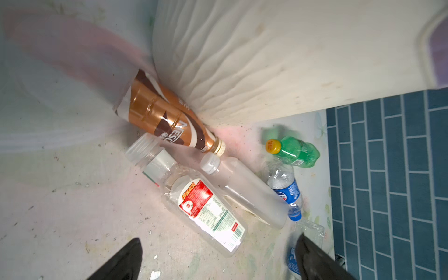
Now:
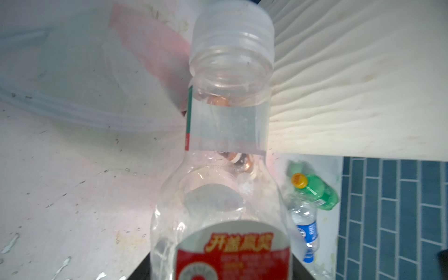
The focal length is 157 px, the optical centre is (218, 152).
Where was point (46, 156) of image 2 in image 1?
out of view
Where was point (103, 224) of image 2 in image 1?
[67, 240]
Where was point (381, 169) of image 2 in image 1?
[365, 111]
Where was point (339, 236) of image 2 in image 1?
[332, 186]
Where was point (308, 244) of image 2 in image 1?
[291, 204]
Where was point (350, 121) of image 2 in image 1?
[268, 81]
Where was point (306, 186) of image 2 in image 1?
[281, 150]
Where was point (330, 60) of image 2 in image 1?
[223, 17]
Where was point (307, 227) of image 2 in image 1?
[287, 189]
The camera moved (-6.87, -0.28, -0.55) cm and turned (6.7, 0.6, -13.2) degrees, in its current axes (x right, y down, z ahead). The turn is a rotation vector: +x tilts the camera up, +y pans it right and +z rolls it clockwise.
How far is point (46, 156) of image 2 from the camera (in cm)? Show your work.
Same point in image 1: out of view, so can't triangulate
Depth ≈ 15.4 cm
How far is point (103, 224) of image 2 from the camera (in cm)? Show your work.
Same point in image 1: (67, 240)
Lens distortion: small, but non-square pixels can throw off triangulation
Depth ≈ 17.8 cm
